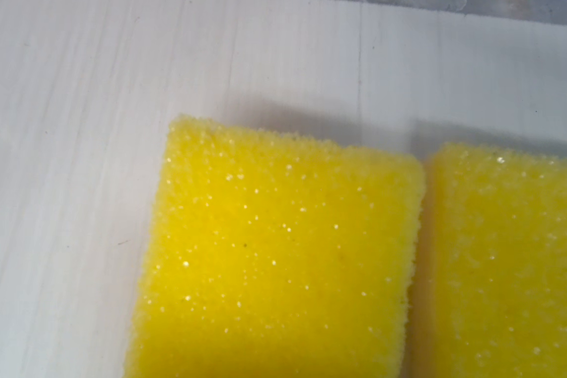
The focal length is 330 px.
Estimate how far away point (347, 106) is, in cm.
13.8
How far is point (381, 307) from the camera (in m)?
0.081
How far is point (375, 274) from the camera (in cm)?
8.1
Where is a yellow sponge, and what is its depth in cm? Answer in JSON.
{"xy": [263, 363], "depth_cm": 8.0}
